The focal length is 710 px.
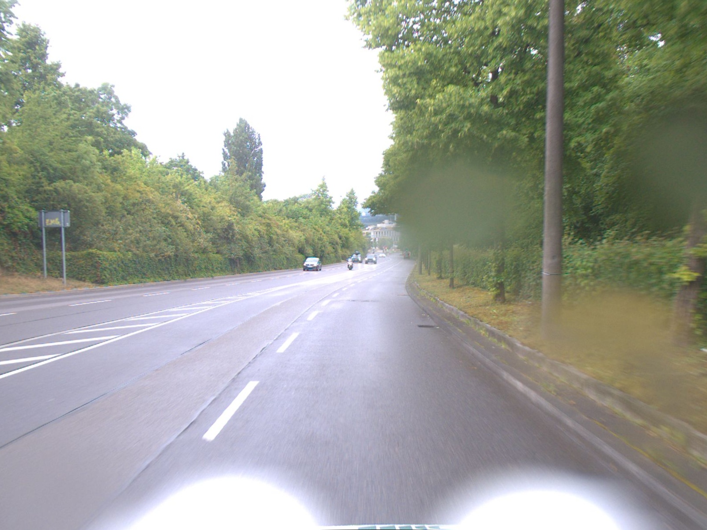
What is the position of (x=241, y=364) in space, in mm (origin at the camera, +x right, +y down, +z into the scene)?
(-1662, 1401, 10648)

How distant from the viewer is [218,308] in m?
21.7

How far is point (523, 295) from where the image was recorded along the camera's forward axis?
1815 centimetres

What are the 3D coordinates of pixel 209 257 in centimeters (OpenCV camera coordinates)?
(-997, -50, 4974)

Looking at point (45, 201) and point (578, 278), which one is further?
point (45, 201)

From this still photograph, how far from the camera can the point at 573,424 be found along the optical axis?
6.49 meters

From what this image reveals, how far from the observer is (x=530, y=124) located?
16.0 m

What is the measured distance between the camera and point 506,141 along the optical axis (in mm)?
15351

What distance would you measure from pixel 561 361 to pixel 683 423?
11.0ft

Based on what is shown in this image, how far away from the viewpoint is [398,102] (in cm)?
1602

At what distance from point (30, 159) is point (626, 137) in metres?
26.3

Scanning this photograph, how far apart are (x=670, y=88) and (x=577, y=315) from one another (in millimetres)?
5888

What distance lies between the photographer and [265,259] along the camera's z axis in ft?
223

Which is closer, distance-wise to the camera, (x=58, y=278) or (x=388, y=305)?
(x=388, y=305)

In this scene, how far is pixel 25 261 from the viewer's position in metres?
30.1

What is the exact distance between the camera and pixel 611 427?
233 inches

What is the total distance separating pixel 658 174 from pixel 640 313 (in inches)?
292

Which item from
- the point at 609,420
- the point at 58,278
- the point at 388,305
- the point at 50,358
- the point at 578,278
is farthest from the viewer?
the point at 58,278

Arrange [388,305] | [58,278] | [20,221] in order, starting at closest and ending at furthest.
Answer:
[388,305]
[20,221]
[58,278]

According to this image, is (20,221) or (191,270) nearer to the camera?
(20,221)

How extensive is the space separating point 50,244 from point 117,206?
614 centimetres

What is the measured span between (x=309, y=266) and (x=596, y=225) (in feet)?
186

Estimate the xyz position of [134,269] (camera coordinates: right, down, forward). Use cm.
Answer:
(-1112, 20, 3677)
